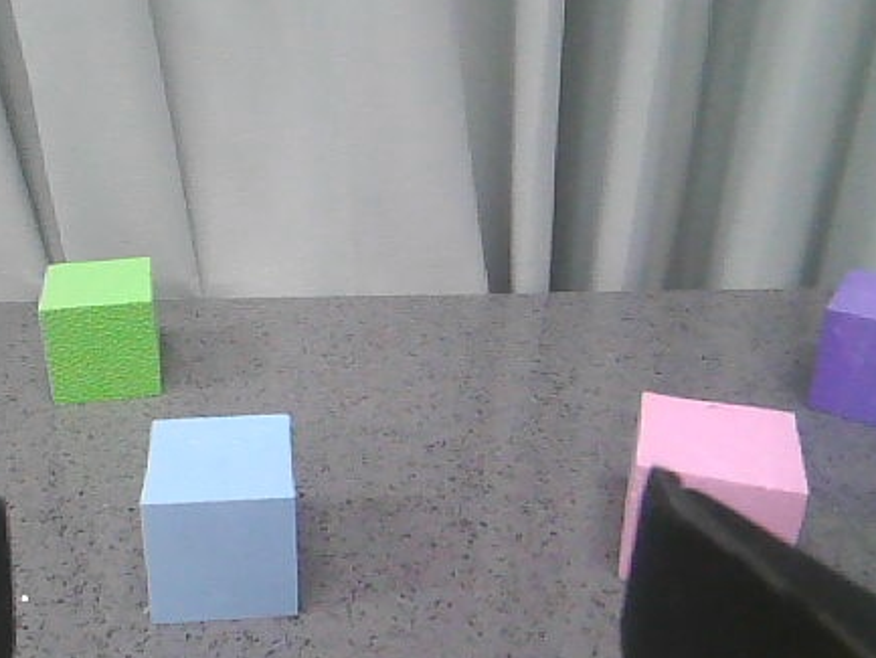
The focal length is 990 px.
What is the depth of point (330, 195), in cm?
65.5
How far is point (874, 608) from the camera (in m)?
0.077
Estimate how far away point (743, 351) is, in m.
0.594
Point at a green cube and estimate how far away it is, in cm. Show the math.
Pixel: (96, 304)
Opposite edges: (92, 262), (105, 397)
Apparent size = √((105 − 92)² + (397 − 262)²) = 136 px
Real size ≈ 7.9 cm
Depth = focal length × real size / apparent size = 990 × 7.9 / 136 = 57.5 cm
